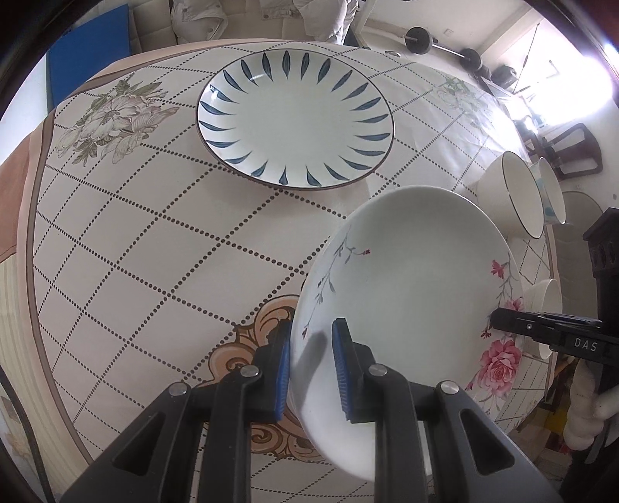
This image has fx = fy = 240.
closer to viewer the floral plate at pixel (410, 279) vs point (274, 376) ... Point (274, 376).
camera depth of the blue-leaf plate at pixel (296, 120) ... 7.6 in.
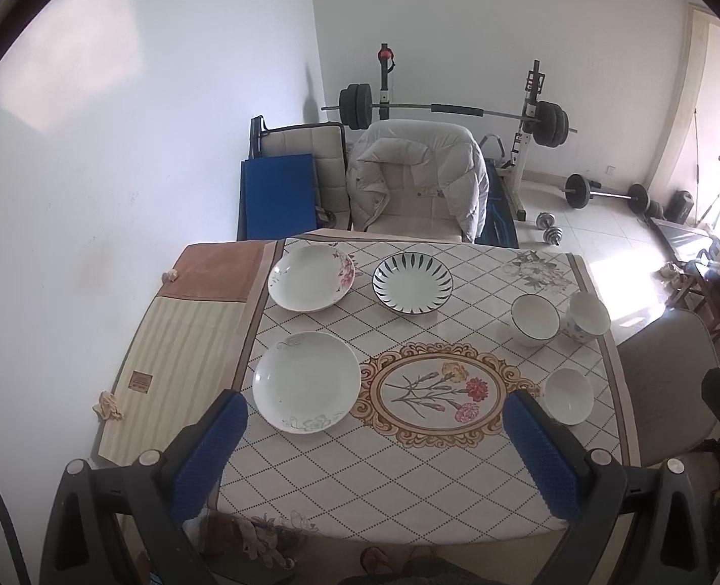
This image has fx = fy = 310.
closer to viewer point (410, 457) vs the flower medallion at pixel (438, 392) ... Point (410, 457).
camera depth of point (461, 65) ... 66.4 in.
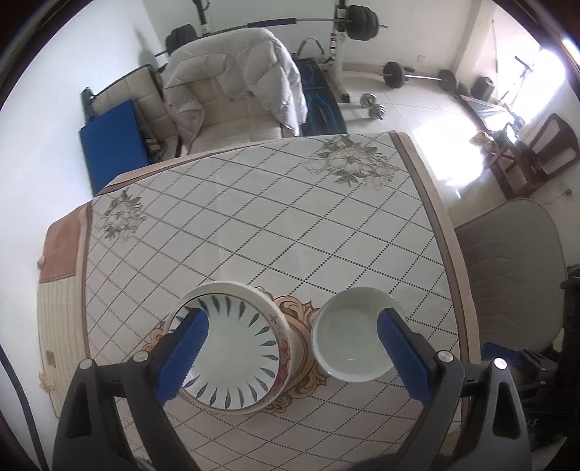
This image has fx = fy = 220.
closer to viewer the checked tablecloth at pixel (254, 218) vs the blue mat at pixel (116, 144) ... The checked tablecloth.
camera depth of point (106, 204) ... 17.2 in.
